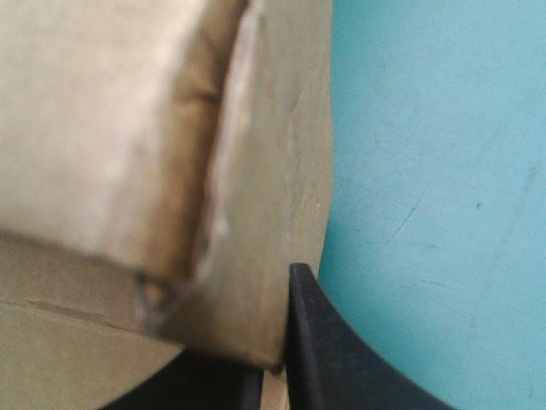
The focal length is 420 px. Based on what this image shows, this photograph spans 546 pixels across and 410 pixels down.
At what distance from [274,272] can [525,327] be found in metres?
0.200

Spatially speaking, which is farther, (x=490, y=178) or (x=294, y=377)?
(x=490, y=178)

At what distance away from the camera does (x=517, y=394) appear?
8.73 inches

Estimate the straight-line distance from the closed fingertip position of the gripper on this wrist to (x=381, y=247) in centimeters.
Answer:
15.2

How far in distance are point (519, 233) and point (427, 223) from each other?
50 mm

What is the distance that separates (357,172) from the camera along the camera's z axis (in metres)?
0.277

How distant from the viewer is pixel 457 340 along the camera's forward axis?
235mm

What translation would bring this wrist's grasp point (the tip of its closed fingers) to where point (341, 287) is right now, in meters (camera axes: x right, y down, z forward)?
(0.041, 0.030, 0.135)

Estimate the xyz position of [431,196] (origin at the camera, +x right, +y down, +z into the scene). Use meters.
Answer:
(0.098, 0.007, 0.262)

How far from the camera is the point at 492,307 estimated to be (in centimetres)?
23.6

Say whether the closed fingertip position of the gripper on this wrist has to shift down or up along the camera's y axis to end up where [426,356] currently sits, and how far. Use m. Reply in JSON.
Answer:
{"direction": "down", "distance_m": 0.063}

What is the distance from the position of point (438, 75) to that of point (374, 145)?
0.212ft

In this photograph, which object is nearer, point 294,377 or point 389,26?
point 294,377

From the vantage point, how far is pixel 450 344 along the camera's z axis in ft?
0.771

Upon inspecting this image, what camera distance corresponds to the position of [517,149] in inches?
10.21

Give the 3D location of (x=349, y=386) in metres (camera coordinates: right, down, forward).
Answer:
(0.012, 0.031, 0.065)

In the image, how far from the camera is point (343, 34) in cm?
31.1

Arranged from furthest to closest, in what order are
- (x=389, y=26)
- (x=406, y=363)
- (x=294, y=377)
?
(x=389, y=26), (x=406, y=363), (x=294, y=377)

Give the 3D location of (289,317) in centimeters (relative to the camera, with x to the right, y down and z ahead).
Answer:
(0.4, 3.1, 9.8)

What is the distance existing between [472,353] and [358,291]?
0.220ft

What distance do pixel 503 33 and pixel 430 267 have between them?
0.165 meters

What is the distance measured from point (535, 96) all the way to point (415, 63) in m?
0.076

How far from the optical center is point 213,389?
0.063 meters

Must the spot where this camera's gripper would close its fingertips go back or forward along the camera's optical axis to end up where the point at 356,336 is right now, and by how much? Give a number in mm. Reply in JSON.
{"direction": "back", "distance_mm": 39}

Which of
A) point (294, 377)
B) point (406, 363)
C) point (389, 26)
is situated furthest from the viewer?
point (389, 26)

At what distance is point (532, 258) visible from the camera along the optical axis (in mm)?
239
